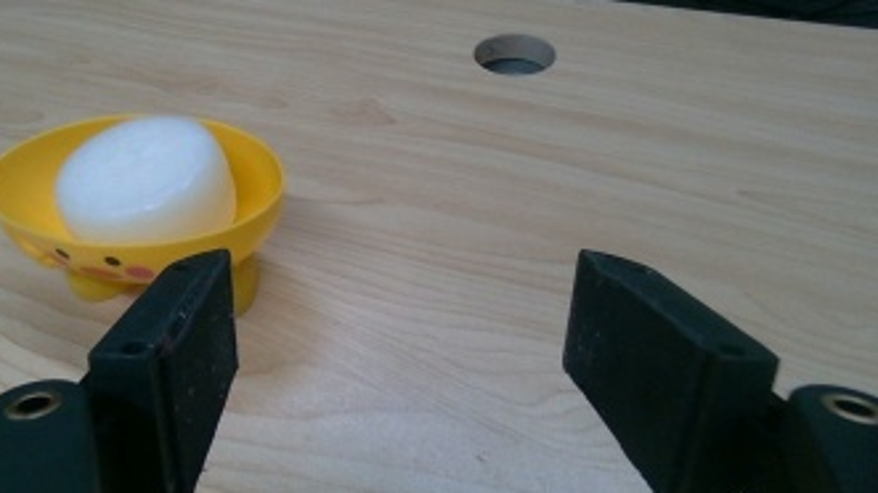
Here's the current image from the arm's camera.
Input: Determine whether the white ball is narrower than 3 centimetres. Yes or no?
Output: no
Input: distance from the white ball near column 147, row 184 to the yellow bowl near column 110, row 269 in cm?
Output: 3.4 centimetres
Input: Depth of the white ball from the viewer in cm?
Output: 20.6 centimetres
